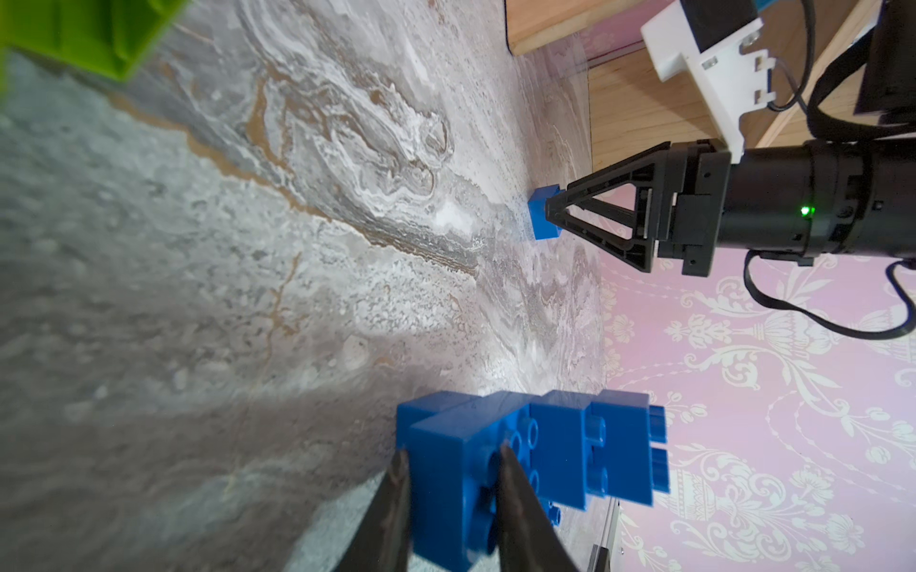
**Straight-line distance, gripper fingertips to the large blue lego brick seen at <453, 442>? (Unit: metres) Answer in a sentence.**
The straight-line distance between the gripper tips and the large blue lego brick seen at <453, 442> is 0.015 m.

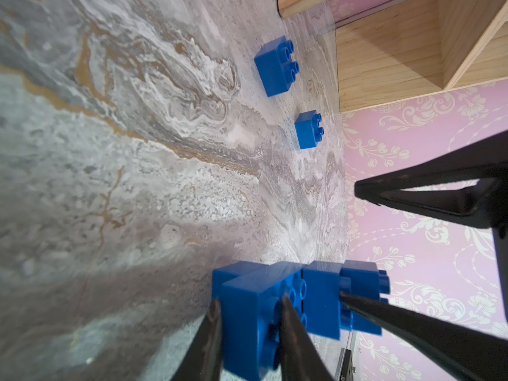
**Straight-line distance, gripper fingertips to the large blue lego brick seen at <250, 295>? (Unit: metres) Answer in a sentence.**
The straight-line distance between the gripper tips and the large blue lego brick seen at <250, 295> is 0.015 m.

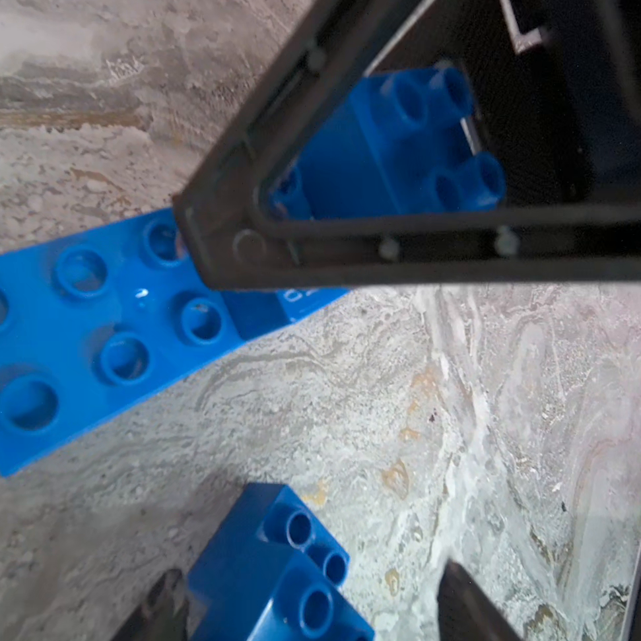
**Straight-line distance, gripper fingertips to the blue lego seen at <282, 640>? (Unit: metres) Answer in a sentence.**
The straight-line distance between the gripper tips and the blue lego seen at <282, 640> is 0.011 m.

